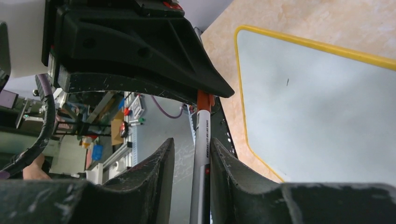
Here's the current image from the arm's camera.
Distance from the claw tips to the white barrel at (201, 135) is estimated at 1.6 centimetres.
